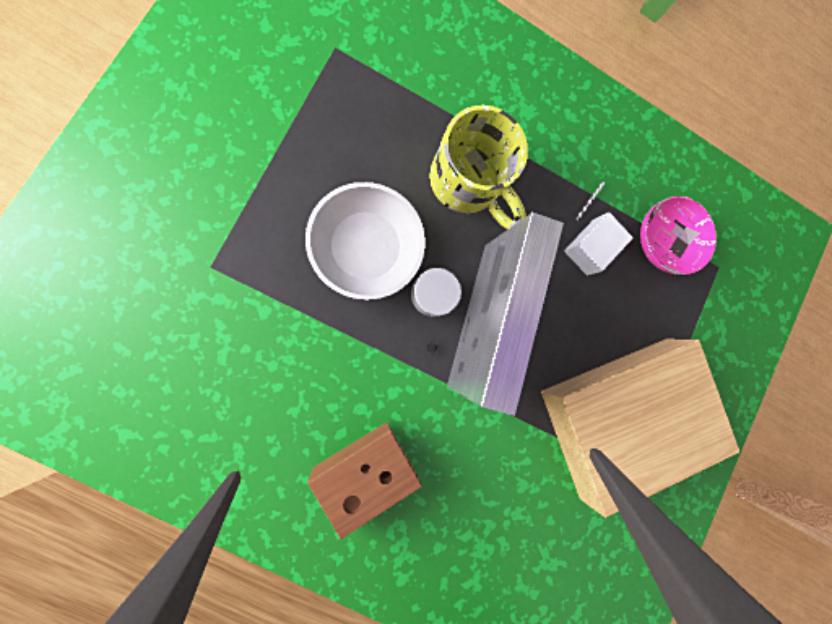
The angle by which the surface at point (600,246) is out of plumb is 90°.
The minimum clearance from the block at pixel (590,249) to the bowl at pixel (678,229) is 17 mm.
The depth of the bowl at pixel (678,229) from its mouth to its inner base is 19 mm.
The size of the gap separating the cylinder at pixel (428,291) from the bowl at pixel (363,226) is 5 mm.
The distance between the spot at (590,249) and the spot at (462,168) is 149 mm.
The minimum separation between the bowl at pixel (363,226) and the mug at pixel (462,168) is 34 mm.
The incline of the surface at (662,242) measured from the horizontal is 0°.
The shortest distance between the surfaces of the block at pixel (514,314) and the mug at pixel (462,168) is 11 mm.
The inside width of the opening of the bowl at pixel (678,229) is 78 mm.
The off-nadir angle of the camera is 9°.
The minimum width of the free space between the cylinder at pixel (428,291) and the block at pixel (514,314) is 16 mm.
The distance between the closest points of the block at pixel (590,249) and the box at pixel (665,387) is 92 mm.
